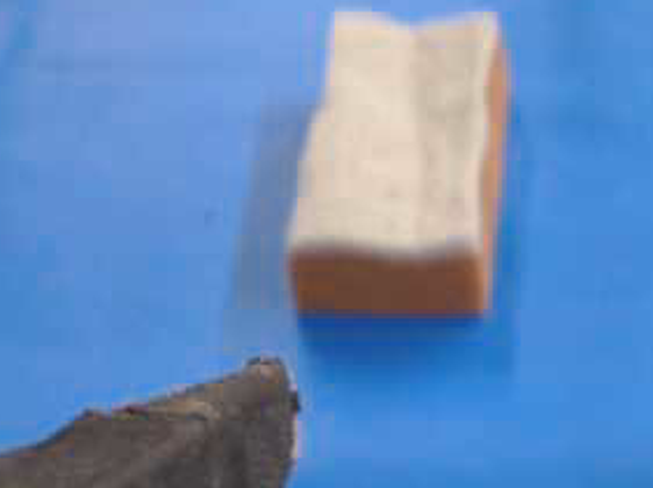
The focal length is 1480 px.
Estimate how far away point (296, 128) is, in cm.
49.1
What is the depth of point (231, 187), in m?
0.472
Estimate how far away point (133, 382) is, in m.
0.417
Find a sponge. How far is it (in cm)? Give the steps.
Pixel: (396, 219)
Opposite edges: (302, 155), (501, 171)
Apparent span = sqrt((501 - 302)^2 + (171 - 155)^2) = 200 px
True span ≈ 6.1 cm
Distance = focal length * true span / apparent span = 1480 * 6.1 / 200 = 45.1 cm
